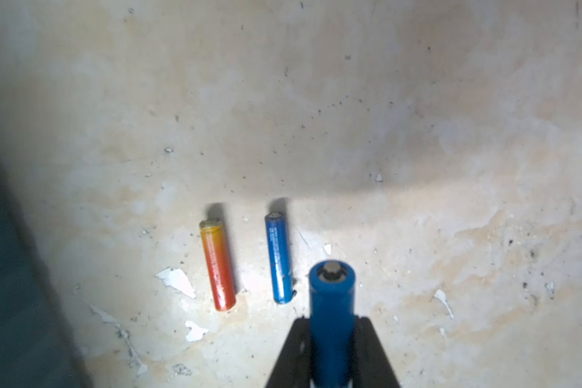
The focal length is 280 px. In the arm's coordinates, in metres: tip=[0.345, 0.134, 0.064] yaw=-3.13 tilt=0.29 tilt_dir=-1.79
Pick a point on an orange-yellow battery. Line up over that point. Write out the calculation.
Orange-yellow battery: at (212, 232)
Spot straight below the gripper: (320, 335)
Error right in the image ≈ -0.047 m
Error up in the image ≈ 0.020 m
Image right, in the arm's axes = (cos(yaw), sin(yaw)) = (cos(-3.13), sin(-3.13)) = (-1.000, -0.012)
Image up, in the arm's axes = (-sin(yaw), cos(yaw)) = (0.012, -1.000)
Move = error right × image right + error up × image up = -0.047 × (-1.000, -0.012) + 0.020 × (0.012, -1.000) = (0.047, -0.019) m
Goal = tip + move = (0.345, 0.134) + (0.047, -0.019) = (0.392, 0.115) m
Distance to move = √(0.047² + (-0.019)²) = 0.051 m
Lined up before the move (within 0.02 m)? 0.051 ≥ 0.02, so no
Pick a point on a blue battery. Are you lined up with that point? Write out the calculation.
Blue battery: at (274, 220)
Spot straight below the gripper: (320, 335)
Error right in the image ≈ -0.019 m
Error up in the image ≈ 0.024 m
Image right, in the arm's axes = (cos(yaw), sin(yaw)) = (cos(-3.13), sin(-3.13)) = (-1.000, -0.012)
Image up, in the arm's axes = (-sin(yaw), cos(yaw)) = (0.012, -1.000)
Move = error right × image right + error up × image up = -0.019 × (-1.000, -0.012) + 0.024 × (0.012, -1.000) = (0.019, -0.024) m
Goal = tip + move = (0.345, 0.134) + (0.019, -0.024) = (0.364, 0.110) m
Distance to move = √(0.019² + (-0.024)²) = 0.031 m
Lined up (within 0.02 m)? 0.031 ≥ 0.02, so no
